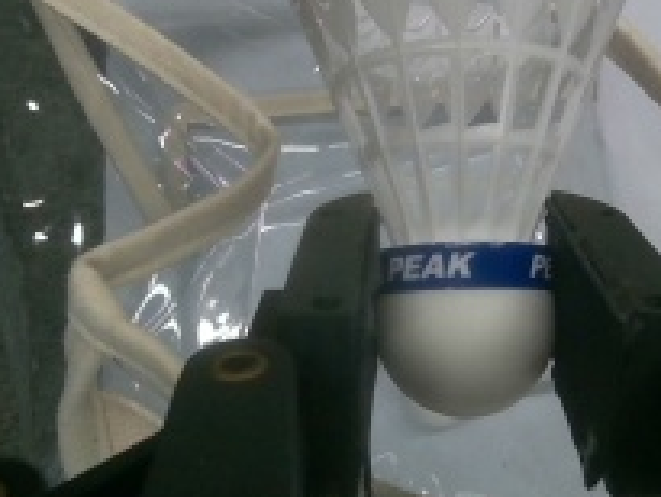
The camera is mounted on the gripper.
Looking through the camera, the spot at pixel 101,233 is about 11.8 inches away.
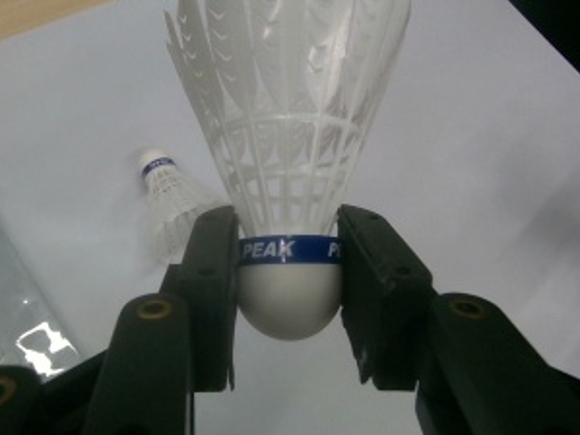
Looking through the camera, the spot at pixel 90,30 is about 12.9 inches away.
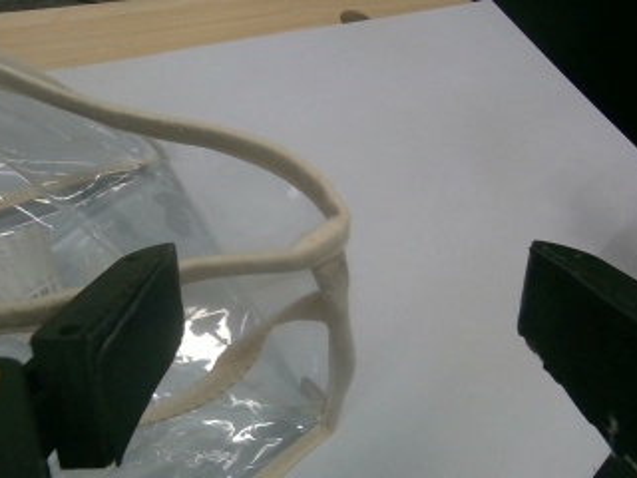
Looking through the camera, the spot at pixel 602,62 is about 26.7 inches away.
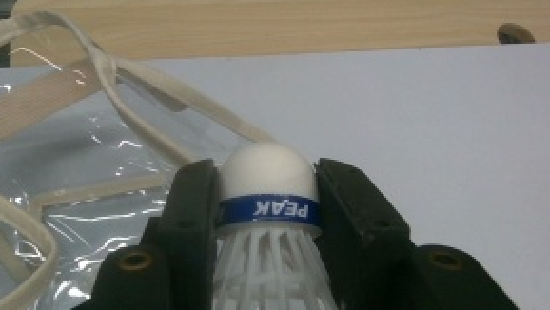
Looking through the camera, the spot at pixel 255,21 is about 17.1 inches away.
